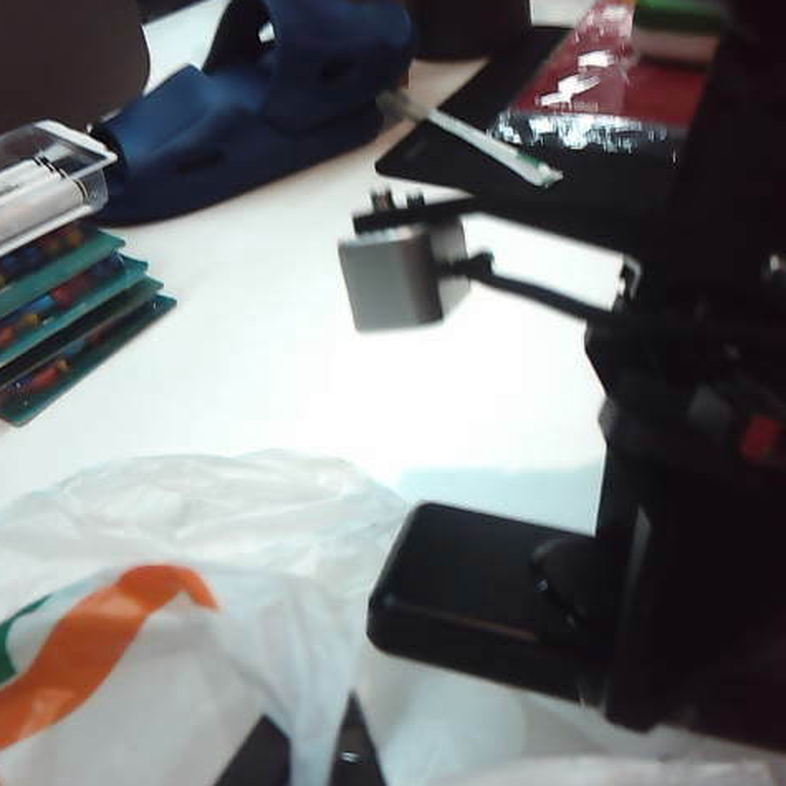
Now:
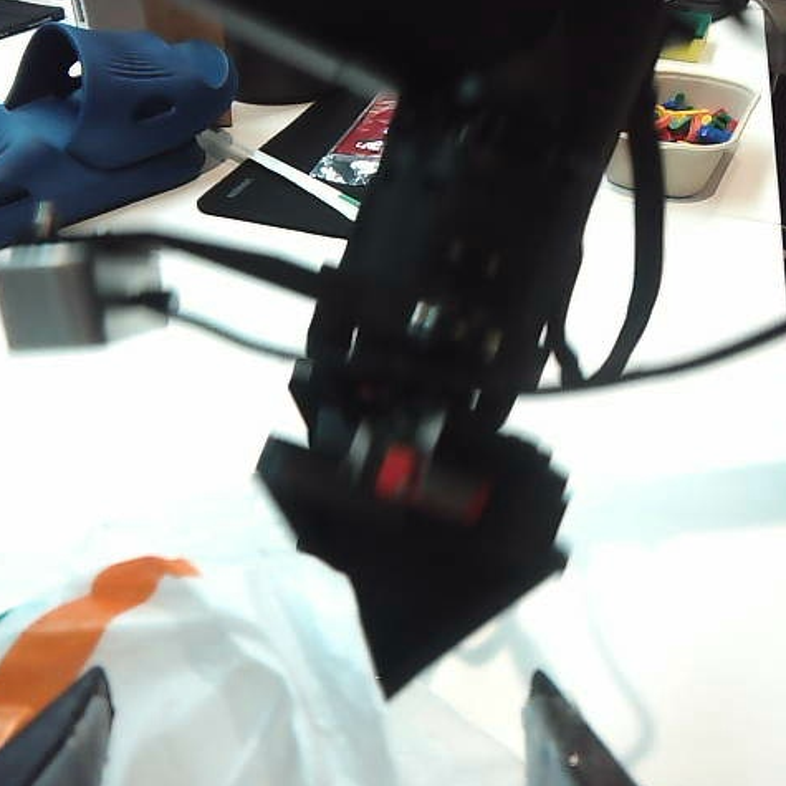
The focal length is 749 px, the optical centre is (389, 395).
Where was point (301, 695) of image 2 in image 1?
hidden
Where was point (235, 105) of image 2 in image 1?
[413, 64]
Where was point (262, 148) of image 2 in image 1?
[440, 107]
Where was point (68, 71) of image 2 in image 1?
[259, 35]
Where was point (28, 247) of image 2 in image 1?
moved
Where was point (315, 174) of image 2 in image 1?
[492, 133]
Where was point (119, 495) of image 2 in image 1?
[308, 445]
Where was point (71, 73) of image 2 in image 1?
[262, 37]
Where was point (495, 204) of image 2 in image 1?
moved
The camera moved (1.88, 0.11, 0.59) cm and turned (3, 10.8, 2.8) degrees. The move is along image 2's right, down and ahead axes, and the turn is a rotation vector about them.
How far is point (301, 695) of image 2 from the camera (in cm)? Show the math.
In image 1: hidden, so can't triangulate
Estimated depth: about 28.8 cm
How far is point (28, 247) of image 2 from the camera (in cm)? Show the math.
In image 1: it moved, so can't triangulate
Estimated depth: about 17.8 cm
